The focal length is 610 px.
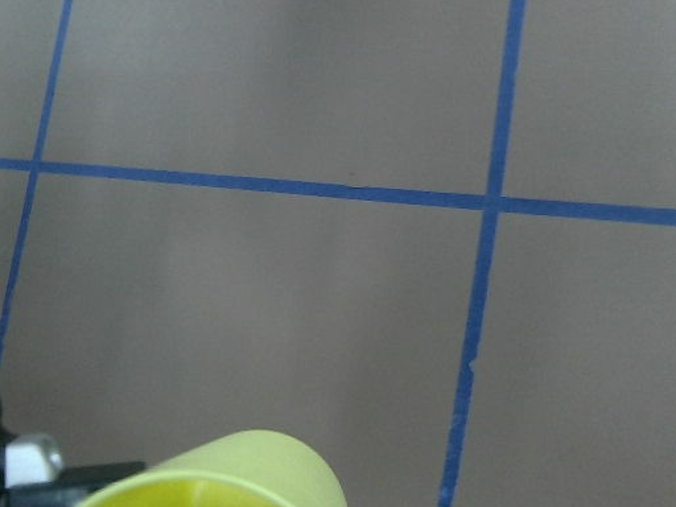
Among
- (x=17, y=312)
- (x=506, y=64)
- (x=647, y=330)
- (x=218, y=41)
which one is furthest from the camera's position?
(x=17, y=312)

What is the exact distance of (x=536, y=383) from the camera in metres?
0.38

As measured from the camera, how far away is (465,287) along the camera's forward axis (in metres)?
0.40

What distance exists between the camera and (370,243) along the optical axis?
0.42 m

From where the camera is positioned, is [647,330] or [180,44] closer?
[647,330]

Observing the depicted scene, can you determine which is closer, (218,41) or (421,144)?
(421,144)

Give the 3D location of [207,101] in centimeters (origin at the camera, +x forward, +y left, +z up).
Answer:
(48.5, 10.5, 12.3)

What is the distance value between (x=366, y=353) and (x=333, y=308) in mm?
39

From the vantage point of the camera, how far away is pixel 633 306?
36.8cm

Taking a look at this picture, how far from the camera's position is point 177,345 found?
0.47 meters

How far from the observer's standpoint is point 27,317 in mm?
519

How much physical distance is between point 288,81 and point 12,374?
34.6 cm

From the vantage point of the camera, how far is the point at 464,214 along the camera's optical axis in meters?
0.41

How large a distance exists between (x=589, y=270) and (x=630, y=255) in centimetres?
2.4

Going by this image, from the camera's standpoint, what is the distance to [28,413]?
50.6 centimetres

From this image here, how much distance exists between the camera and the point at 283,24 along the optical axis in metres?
0.47

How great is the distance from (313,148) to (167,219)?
0.441 feet

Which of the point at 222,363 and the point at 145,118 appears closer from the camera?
the point at 222,363

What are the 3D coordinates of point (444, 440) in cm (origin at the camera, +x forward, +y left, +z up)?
(39.3, -6.8, -11.9)

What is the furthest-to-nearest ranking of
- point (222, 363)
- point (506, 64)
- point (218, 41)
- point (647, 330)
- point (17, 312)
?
1. point (17, 312)
2. point (218, 41)
3. point (222, 363)
4. point (506, 64)
5. point (647, 330)

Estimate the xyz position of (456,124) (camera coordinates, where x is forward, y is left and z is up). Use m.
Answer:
(0.416, -0.080, 0.087)

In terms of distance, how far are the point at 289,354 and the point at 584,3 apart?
30.4 centimetres

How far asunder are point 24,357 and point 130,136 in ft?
0.70
